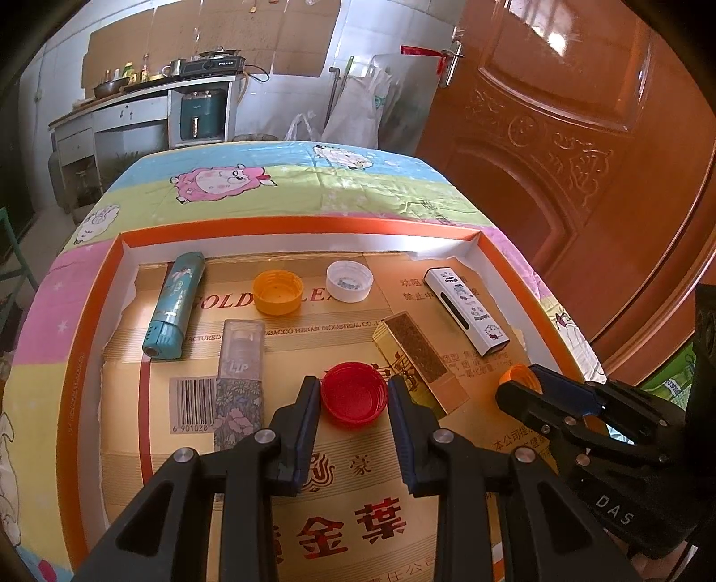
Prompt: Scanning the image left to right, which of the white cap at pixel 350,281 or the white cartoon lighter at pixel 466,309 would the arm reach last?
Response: the white cartoon lighter

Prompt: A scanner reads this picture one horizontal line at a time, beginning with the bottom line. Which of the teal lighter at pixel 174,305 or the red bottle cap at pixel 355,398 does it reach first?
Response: the red bottle cap

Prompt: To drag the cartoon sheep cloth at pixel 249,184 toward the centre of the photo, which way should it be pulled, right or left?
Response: right

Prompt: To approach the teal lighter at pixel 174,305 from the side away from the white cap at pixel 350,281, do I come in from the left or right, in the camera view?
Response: left

